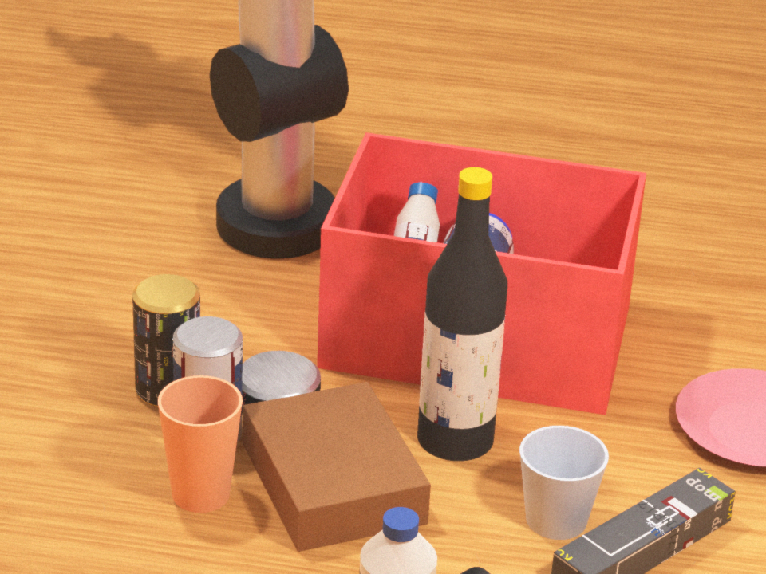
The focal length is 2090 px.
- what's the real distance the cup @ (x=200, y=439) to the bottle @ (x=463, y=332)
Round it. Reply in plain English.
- Roughly 0.3 metres.
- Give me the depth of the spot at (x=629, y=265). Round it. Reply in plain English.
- It's about 2.1 metres away.
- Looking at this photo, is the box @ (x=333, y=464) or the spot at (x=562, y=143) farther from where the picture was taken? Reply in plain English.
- The spot at (x=562, y=143).
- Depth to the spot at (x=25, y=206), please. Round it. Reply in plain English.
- Estimated at 2.4 metres.
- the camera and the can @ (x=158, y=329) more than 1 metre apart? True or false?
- true
